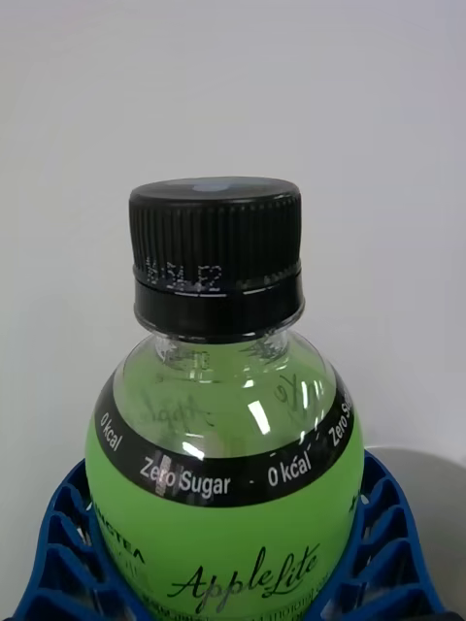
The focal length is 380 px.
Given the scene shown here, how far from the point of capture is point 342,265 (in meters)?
0.333

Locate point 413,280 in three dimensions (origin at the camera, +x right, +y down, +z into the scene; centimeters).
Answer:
(18.0, -3.1, 37.7)

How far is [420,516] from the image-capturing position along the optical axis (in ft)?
1.259

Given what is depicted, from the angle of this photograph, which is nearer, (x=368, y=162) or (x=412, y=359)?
(x=368, y=162)

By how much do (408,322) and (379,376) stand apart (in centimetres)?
6.4

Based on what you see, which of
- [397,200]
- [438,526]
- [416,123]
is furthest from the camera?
[438,526]

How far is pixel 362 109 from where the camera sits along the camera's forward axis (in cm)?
28.8

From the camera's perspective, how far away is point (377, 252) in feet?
1.142

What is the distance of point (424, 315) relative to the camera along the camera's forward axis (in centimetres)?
39.5

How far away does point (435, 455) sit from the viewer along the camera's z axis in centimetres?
38.1

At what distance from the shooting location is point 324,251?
0.321 meters

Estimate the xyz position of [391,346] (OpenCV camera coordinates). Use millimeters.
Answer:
(165, 35, 391)

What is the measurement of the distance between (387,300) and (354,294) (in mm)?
46

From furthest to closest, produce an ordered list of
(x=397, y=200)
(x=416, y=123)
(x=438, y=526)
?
(x=438, y=526) > (x=397, y=200) > (x=416, y=123)

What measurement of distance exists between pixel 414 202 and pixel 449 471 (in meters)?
0.266

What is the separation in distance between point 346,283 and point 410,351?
125 mm

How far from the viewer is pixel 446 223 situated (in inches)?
14.35

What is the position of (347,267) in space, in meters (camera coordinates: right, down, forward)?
(0.102, -0.040, 0.336)

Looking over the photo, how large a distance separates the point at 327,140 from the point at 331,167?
0.79 inches

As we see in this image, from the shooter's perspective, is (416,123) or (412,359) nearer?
(416,123)

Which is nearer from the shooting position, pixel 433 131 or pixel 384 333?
pixel 433 131

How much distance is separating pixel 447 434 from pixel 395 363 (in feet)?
0.302

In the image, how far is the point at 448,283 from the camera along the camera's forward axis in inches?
15.45
